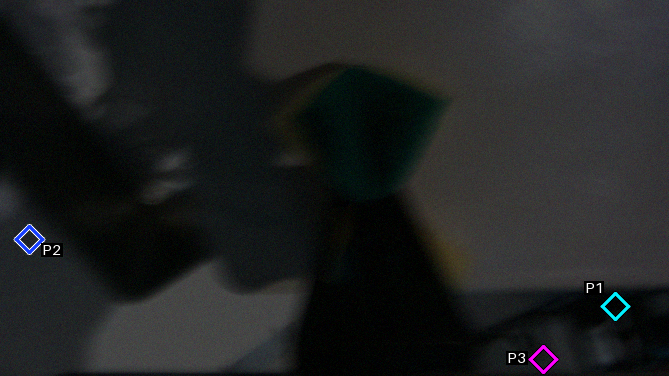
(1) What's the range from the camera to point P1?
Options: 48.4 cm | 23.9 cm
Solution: 48.4 cm
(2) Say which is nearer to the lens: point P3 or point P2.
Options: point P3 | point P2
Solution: point P2
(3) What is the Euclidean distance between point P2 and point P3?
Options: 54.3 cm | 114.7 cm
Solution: 54.3 cm
